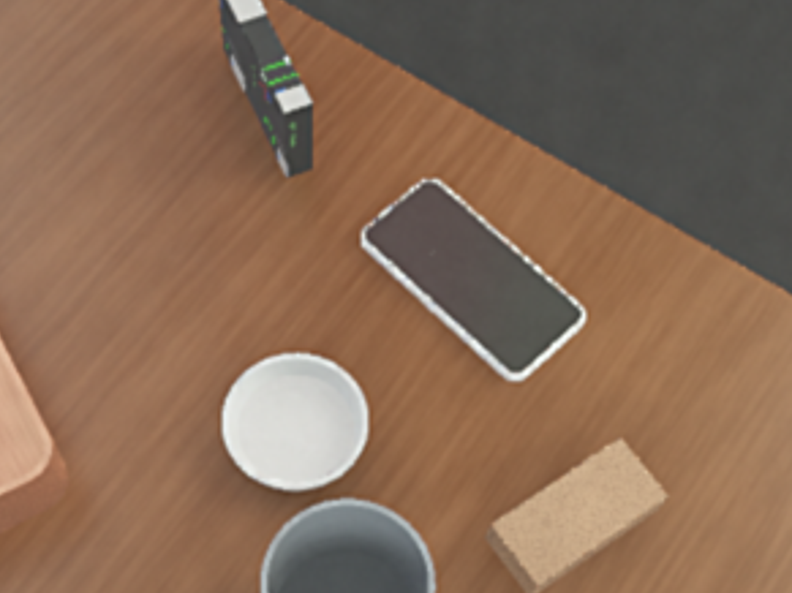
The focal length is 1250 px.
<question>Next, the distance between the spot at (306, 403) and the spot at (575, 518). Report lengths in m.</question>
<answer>~0.182m</answer>
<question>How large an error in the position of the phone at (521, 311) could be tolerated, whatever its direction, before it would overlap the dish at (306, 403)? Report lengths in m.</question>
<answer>~0.078m</answer>
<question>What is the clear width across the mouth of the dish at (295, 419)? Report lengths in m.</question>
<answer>~0.084m</answer>
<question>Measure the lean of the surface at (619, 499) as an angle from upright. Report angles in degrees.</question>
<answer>~90°</answer>
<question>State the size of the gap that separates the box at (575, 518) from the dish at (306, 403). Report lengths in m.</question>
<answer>~0.091m</answer>
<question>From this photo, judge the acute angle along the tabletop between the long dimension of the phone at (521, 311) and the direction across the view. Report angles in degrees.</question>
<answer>~45°</answer>
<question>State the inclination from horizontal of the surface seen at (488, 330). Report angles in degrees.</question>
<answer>~1°</answer>
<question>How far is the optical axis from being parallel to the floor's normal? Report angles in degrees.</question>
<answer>~28°</answer>
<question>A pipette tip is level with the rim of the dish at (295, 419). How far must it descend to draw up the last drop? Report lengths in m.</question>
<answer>~0.013m</answer>
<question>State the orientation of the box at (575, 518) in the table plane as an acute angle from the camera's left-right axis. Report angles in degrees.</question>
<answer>~35°</answer>
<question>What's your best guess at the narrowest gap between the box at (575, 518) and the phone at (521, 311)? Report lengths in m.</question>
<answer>~0.071m</answer>
